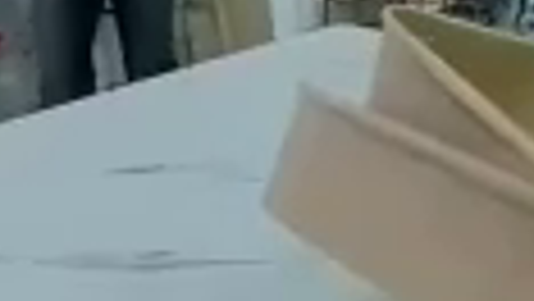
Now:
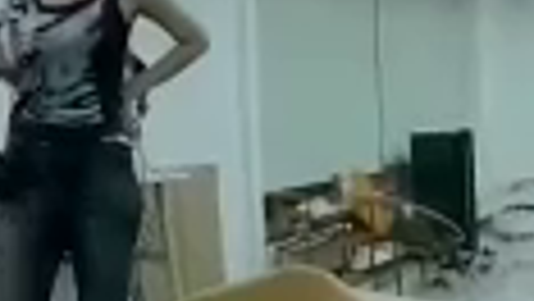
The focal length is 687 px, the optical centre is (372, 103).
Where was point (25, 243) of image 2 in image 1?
[62, 0]
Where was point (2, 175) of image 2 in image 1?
out of view
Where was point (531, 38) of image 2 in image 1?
out of view
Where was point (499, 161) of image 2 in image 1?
out of view
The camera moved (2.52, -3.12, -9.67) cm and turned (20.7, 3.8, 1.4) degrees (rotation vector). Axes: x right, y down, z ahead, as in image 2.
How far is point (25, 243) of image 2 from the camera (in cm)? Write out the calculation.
In image 1: (62, 0)
Lens distortion: too large to triangulate
Depth ≈ 154.5 cm
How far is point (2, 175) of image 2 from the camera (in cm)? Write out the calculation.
In image 1: out of view, so can't triangulate
Depth ≈ 155.9 cm
